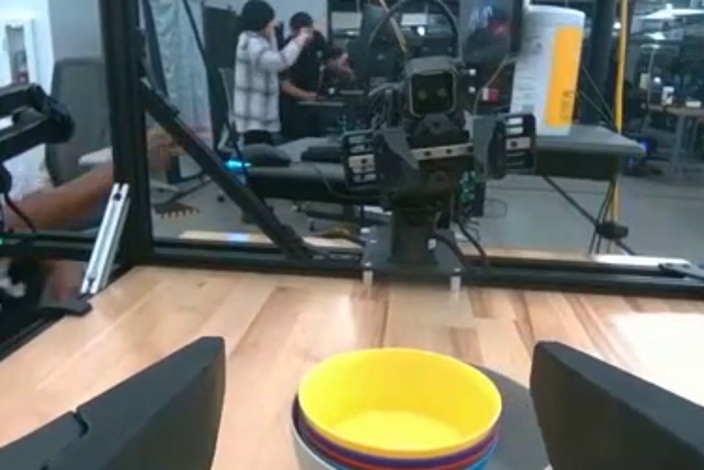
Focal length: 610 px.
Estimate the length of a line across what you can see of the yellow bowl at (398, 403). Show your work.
Actual span ≈ 11.7 cm
Edges: (301, 403), (500, 403)
Span in pixels = 500 - 301 = 199 px
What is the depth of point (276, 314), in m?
0.681
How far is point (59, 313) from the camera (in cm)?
67.8
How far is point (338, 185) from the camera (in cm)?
130.8
